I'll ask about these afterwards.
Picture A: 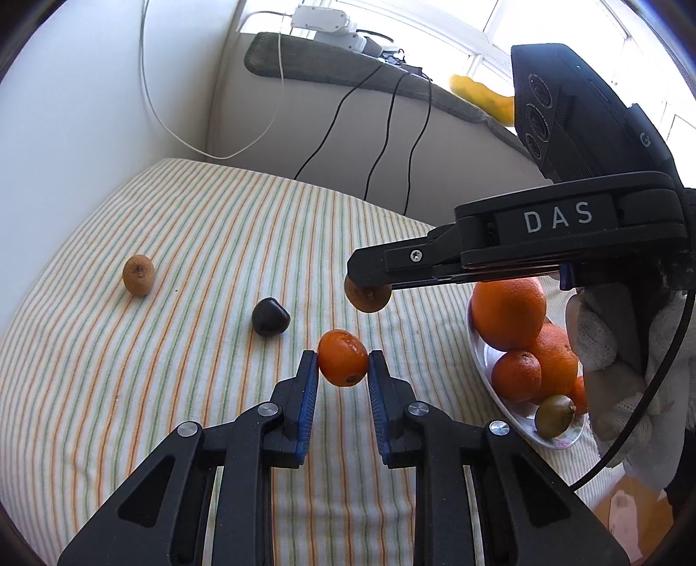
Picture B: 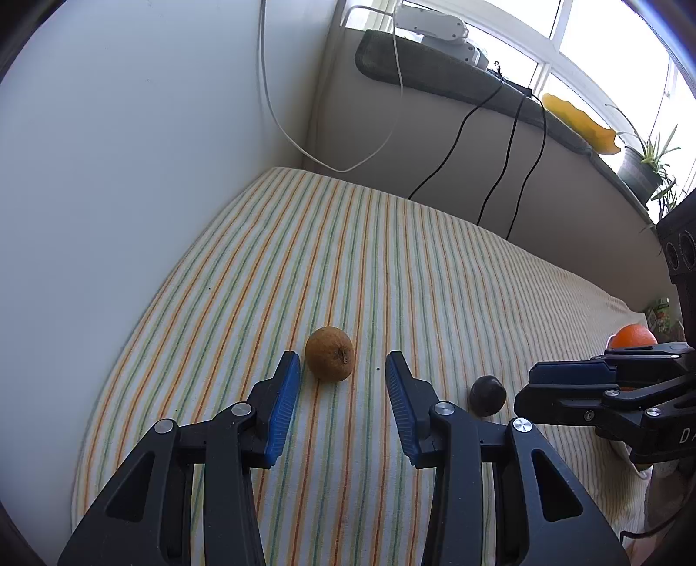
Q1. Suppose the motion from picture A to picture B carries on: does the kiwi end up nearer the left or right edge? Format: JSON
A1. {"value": "right"}

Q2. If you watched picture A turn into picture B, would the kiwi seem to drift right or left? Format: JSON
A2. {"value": "right"}

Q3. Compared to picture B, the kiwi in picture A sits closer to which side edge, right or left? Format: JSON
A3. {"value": "left"}

